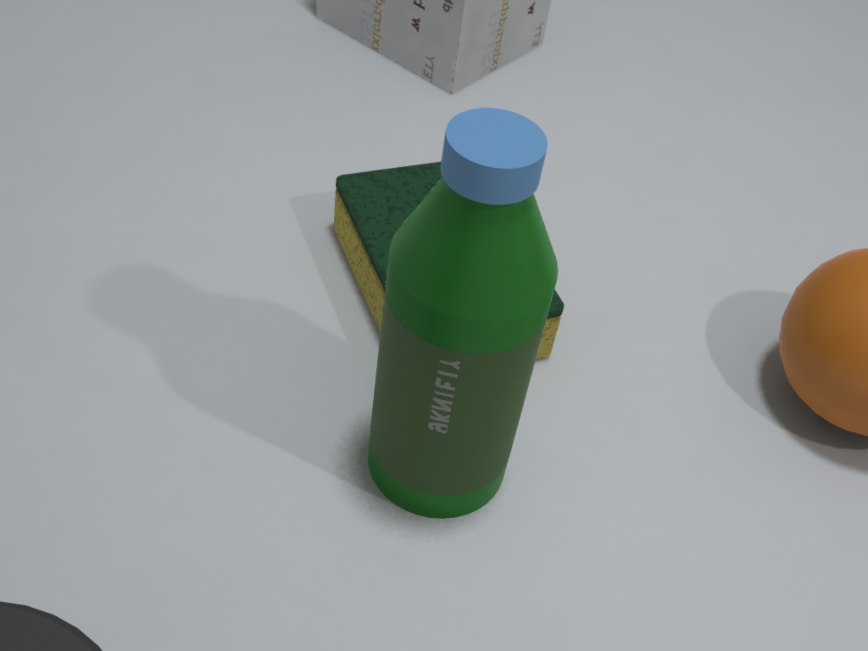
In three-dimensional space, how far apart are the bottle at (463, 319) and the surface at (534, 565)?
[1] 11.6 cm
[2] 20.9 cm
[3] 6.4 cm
[1] 11.6 cm
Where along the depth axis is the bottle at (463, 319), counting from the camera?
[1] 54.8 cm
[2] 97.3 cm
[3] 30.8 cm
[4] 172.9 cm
[3] 30.8 cm
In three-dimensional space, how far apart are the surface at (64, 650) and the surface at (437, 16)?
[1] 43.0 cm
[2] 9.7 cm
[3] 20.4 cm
[1] 43.0 cm
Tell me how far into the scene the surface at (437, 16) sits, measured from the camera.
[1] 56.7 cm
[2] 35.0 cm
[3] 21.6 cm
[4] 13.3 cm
[1] 56.7 cm
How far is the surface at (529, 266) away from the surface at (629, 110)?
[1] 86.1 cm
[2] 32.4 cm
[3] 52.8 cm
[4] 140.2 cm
[2] 32.4 cm
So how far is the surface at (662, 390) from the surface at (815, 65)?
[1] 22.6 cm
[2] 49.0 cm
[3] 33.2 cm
[3] 33.2 cm
